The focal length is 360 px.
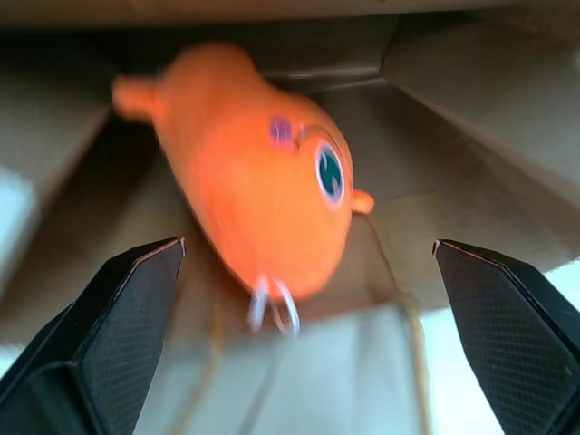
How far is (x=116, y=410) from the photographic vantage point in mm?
65

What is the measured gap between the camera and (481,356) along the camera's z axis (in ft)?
0.264

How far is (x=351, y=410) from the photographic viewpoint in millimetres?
131

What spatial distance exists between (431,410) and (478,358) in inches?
2.46

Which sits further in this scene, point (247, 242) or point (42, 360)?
point (247, 242)

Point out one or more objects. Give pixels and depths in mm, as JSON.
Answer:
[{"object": "orange plush toy", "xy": [259, 196], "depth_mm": 120}]

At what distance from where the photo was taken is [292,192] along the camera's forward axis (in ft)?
0.402

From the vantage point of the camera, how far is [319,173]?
12.9 cm

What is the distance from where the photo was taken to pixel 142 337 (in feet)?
0.247

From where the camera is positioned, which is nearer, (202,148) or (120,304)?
(120,304)

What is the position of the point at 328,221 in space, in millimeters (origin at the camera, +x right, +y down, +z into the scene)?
(15, 2, 127)

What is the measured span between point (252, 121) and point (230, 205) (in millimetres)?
30

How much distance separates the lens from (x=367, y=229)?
163mm

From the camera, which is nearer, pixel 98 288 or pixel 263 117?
pixel 98 288

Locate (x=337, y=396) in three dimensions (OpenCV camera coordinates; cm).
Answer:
(1.9, 6.7, 13.3)

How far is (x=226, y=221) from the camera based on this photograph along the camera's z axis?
4.72 inches

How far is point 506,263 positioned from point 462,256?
15 millimetres

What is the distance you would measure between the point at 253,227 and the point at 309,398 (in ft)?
0.222
